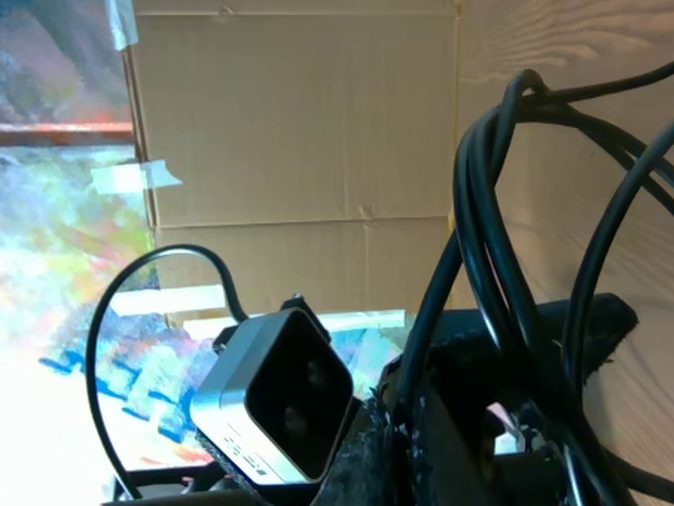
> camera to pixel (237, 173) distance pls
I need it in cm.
93.5 cm
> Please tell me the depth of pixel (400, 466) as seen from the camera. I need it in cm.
6.9 cm
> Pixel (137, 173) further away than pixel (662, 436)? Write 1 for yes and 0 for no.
1
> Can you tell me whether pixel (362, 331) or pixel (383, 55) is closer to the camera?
pixel (383, 55)
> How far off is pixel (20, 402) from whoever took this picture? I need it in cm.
107.8 cm
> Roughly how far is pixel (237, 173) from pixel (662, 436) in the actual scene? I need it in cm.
79.2 cm
